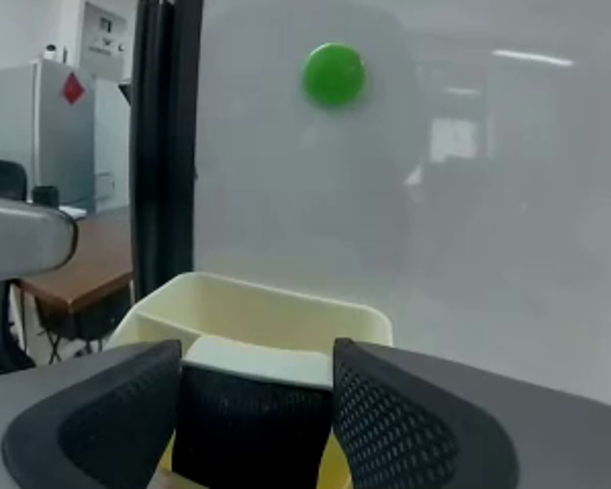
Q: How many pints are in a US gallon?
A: 8 pints
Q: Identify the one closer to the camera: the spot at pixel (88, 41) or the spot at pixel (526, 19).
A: spot at pixel (526, 19)
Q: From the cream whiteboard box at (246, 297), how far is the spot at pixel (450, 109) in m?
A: 0.152
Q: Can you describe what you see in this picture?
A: My gripper is holding a black block with a pale top by a cream container, in front of a glossy white board with a green round magnet, with an office-like room to the left.
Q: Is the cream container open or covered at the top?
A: Open at the top
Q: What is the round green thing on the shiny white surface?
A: It looks like a round magnet.
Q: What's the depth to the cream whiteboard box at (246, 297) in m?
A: 0.182
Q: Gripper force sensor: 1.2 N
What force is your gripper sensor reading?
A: My gripper force sensor reads 1.2 N.
